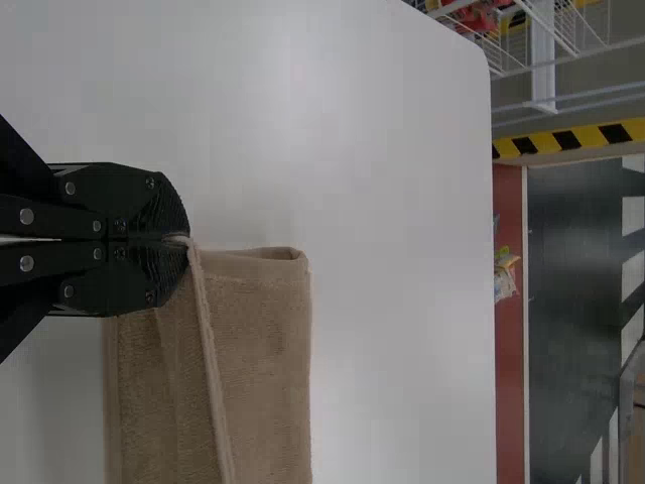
The point at (x=511, y=84) from the point at (x=237, y=128), distance, in m? Tell me briefly.

Just about 2.13 meters.

depth from camera for the point at (x=262, y=17)
(Unit: m) Tell me briefly.

The camera is 0.30 meters from the point at (x=262, y=17).

Range to the point at (x=511, y=84), in m? Tell me briefly.

Approximately 2.01 meters.

